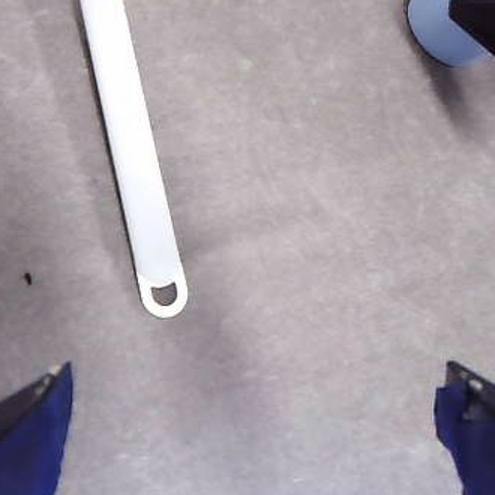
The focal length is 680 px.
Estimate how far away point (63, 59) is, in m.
0.31
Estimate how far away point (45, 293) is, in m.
0.27
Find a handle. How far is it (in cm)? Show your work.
Position in the image: (158, 263)
Opposite edges: (110, 141), (150, 132)
Size in the image = √((150 - 110)² + (141 - 132)²) = 41 px
Physical size ≈ 1.7 cm
Depth = focal length · physical size / size in the image = 680 · 1.7 / 41 = 28.2 cm
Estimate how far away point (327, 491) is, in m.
0.28
